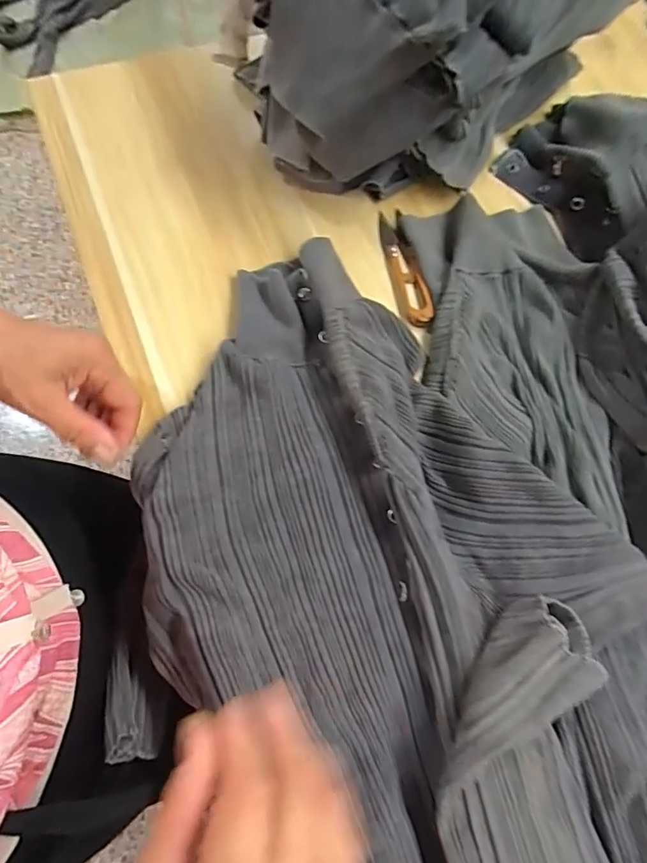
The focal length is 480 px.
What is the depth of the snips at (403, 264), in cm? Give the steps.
Edges: (383, 214), (414, 327)
Real span ≈ 10.2 cm
Span in pixels = √((414 − 383)² + (327 − 214)²) = 117 px
Depth = focal length × real span / span in pixels = 480 × 10.2 / 117 = 41.8 cm
